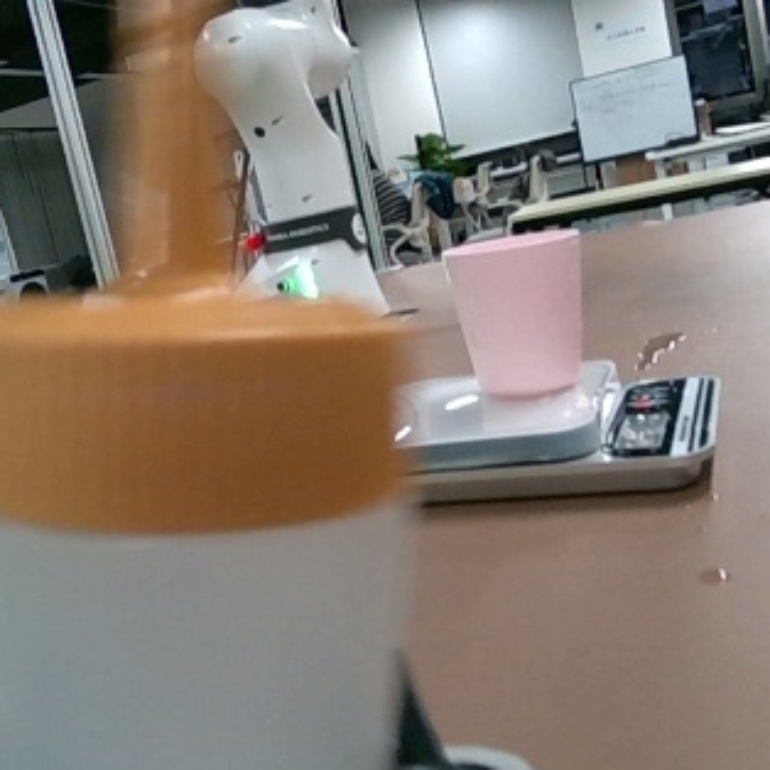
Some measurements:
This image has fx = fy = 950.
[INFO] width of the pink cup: 6.4 cm
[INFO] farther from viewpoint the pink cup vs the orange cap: the pink cup
